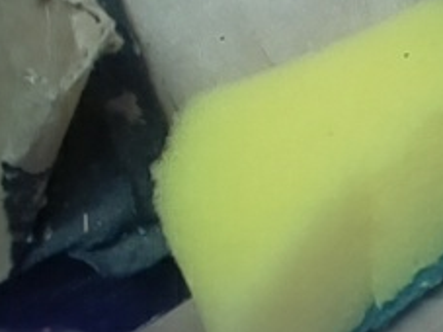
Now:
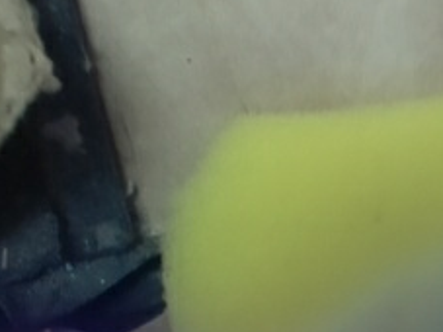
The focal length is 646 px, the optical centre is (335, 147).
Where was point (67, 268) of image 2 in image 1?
[140, 232]
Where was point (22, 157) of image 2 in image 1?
[94, 129]
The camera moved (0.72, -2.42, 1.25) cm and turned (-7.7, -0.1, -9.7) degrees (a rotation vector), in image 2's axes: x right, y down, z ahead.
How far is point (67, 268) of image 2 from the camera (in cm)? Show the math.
In image 1: (140, 232)
Lens distortion: small
With the camera's turn undone = (140, 232) rotated by (7.7, 0.1, 9.7) degrees = (138, 111)
Shift in y = 111 - 268 = -157 px
Pixels from centre = 111 - 147 = -36 px
Depth = (focal length * move down - pixels from centre * move ahead) / shift = (646 * (-2.42) - (-36) * 1.25) / (-157) = (-1563.32 - (-45)) / (-157) = -1518.32 / (-157) = 9.7 cm
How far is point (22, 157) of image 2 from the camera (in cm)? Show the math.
In image 1: (94, 129)
Lens distortion: too large to triangulate
Depth by eye ~ 8.8 cm
